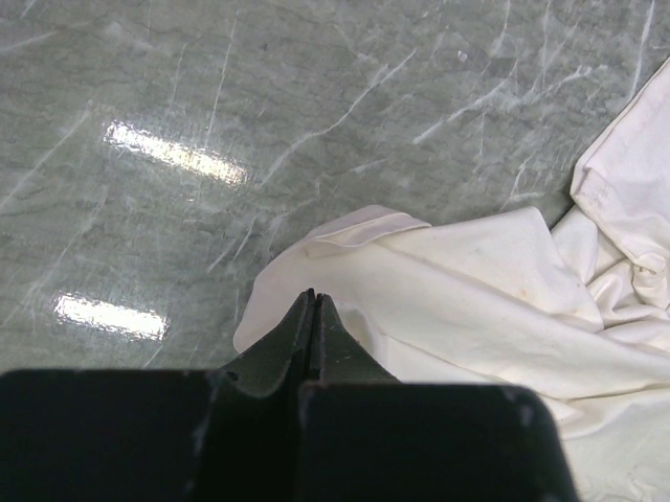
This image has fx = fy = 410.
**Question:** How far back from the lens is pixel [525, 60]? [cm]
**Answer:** Estimated at 27.9 cm.

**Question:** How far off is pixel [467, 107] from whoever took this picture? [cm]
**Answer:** The camera is 27.0 cm from pixel [467, 107].

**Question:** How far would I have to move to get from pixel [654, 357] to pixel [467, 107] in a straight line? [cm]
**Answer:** About 21.9 cm.

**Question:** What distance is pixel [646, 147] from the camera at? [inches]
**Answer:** It's roughly 12.3 in from the lens.

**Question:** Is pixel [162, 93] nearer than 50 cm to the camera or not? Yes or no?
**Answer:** yes

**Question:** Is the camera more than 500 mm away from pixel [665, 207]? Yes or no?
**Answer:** no

